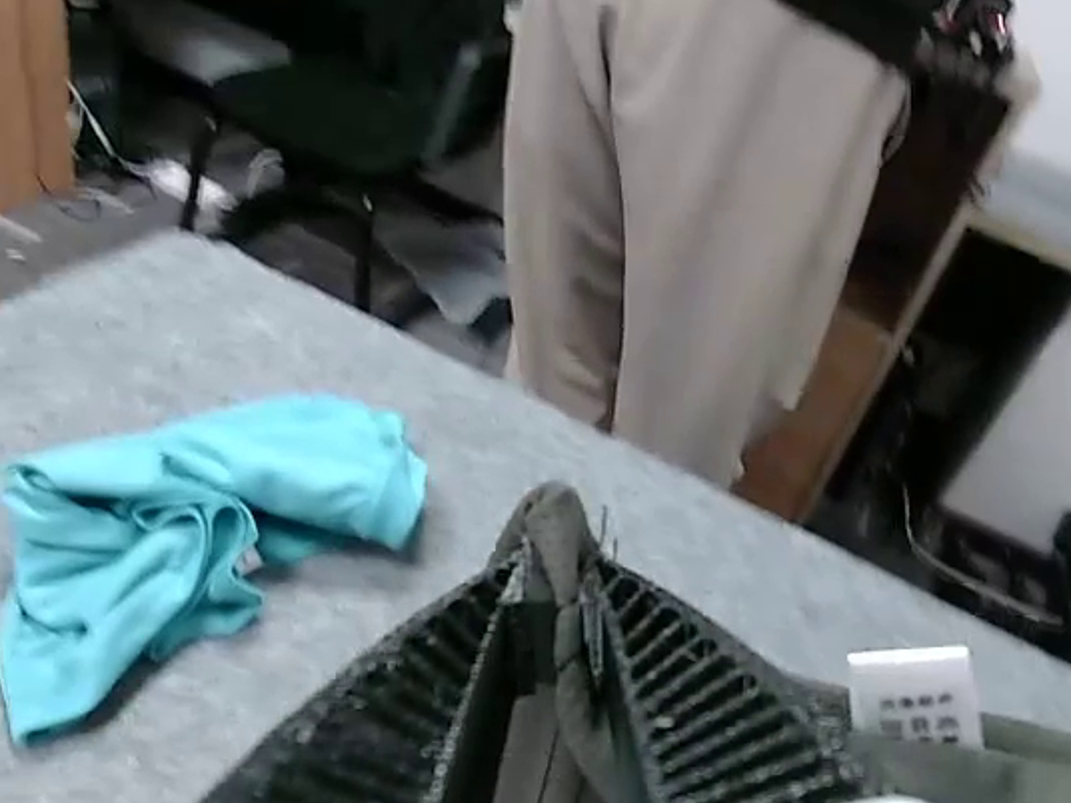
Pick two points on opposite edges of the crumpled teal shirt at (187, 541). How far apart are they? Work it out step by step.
Actual size ≈ 11.7 cm
Endpoints: (129, 433), (235, 630)
Apparent size = √((235 - 129)² + (630 - 433)²) = 224 px
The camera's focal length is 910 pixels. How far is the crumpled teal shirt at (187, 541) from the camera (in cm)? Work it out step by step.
Distance from the camera = focal length · actual size / apparent size = 910 · 11.7 / 224 = 47.5 cm
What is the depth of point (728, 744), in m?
0.088
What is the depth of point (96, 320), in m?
0.639
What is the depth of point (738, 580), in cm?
57.3
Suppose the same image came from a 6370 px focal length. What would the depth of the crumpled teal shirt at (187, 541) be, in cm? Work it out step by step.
Distance from the camera = focal length · actual size / apparent size = 6370 · 11.7 / 224 = 332.7 cm
